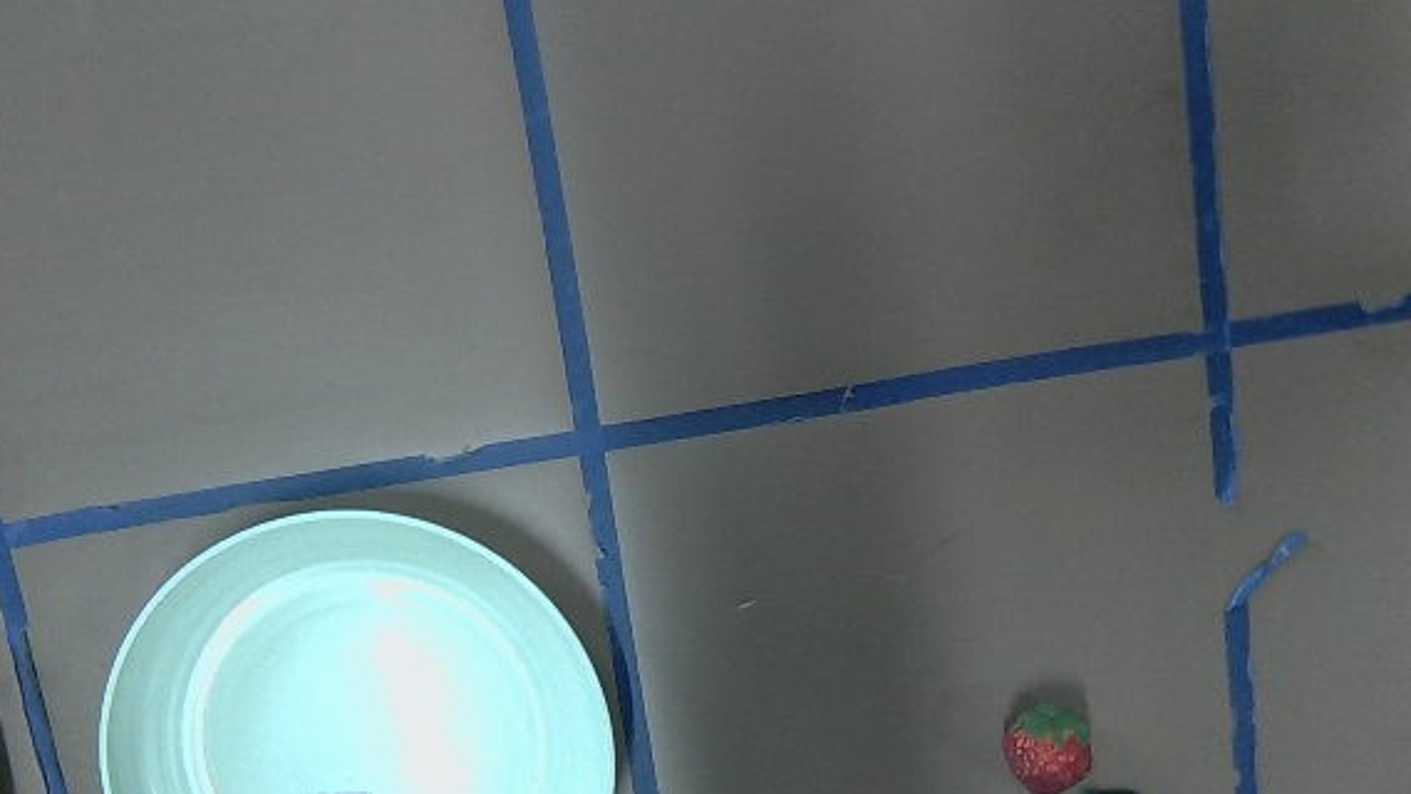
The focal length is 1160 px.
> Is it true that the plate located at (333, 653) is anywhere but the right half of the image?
yes
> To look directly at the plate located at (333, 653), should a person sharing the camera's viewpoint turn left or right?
left
